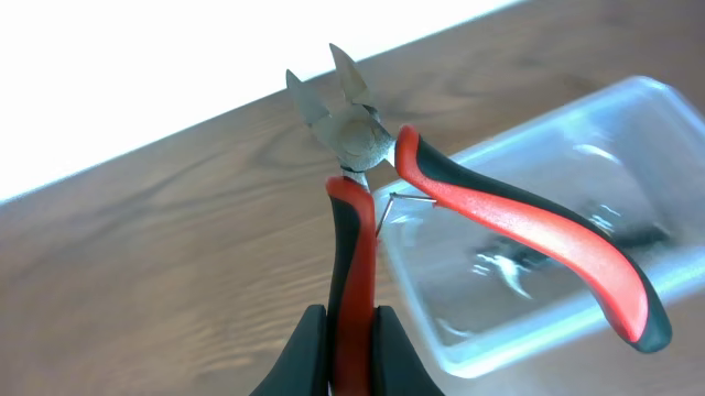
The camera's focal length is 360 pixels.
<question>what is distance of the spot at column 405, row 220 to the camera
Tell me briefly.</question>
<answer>The range from the camera to the spot at column 405, row 220 is 0.445 meters.</answer>
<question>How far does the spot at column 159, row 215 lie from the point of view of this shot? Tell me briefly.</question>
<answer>Along the camera's viewing axis, the spot at column 159, row 215 is 0.502 meters out.</answer>
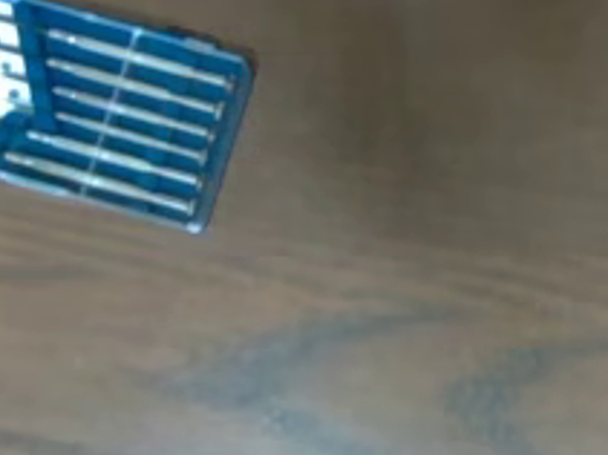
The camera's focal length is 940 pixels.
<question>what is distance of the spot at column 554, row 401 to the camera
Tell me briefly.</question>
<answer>The range from the camera to the spot at column 554, row 401 is 0.355 meters.</answer>
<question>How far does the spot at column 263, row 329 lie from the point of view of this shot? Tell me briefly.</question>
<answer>Along the camera's viewing axis, the spot at column 263, row 329 is 0.367 meters out.</answer>
